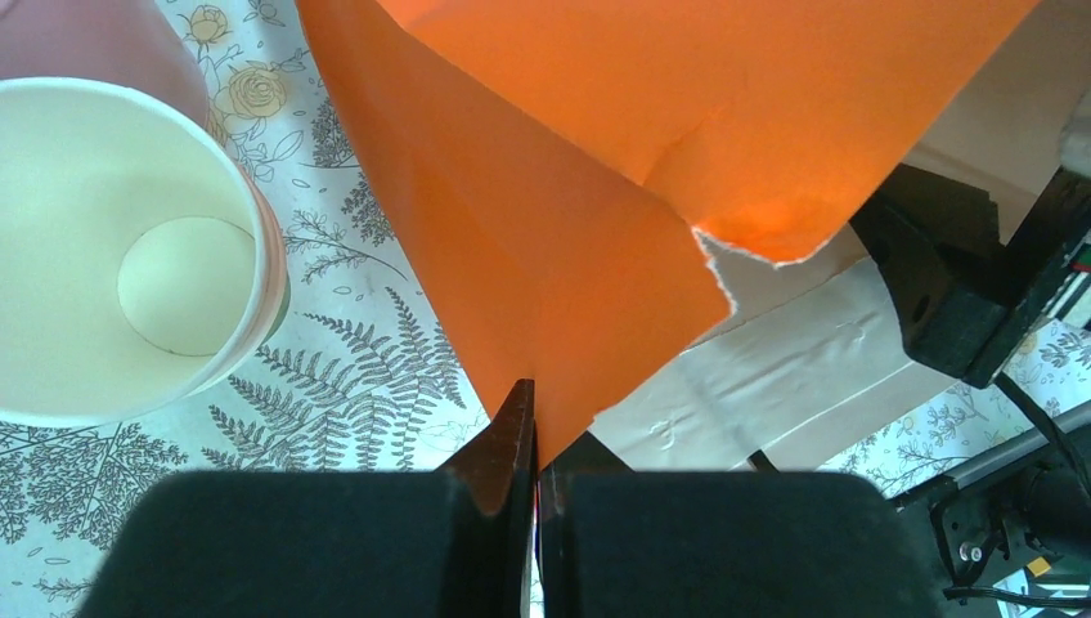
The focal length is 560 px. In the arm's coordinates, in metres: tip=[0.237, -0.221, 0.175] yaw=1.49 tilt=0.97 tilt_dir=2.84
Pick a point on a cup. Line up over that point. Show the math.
Cup: at (146, 269)
Where the gripper would land: (452, 366)
Error right in the image ≈ -0.136 m
Error up in the image ≈ 0.042 m
Image right, in the arm's axes = (cos(yaw), sin(yaw)) = (cos(1.49), sin(1.49)) = (0.081, 0.997)
Image up, in the arm's axes = (-sin(yaw), cos(yaw)) = (-0.997, 0.081)
Move = error right · image right + error up · image up = -0.136 · (0.081, 0.997) + 0.042 · (-0.997, 0.081) = (-0.053, -0.132) m
Goal = tip + move = (0.237, -0.221) + (-0.053, -0.132) = (0.184, -0.353) m
Length of the move = √((-0.053)² + (-0.132)²) = 0.142 m
Lined up to begin with (within 0.02 m)? 0.142 ≥ 0.02, so no
